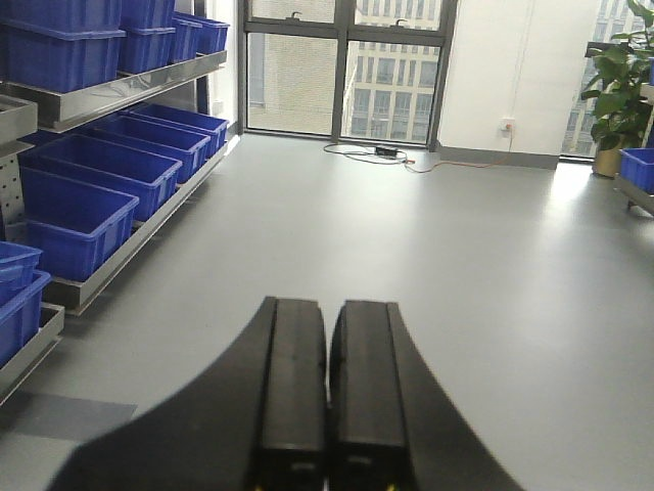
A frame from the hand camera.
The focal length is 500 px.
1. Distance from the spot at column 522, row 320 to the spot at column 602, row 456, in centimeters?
I'd say 60 cm.
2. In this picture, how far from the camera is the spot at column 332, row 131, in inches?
Roughly 134 in.
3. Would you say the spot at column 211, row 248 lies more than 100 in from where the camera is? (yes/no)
no
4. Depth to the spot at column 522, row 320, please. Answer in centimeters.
Roughly 184 cm from the viewpoint.
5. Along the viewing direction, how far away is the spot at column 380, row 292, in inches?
The depth is 76 in.
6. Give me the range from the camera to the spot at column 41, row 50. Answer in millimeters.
Looks like 1237 mm.
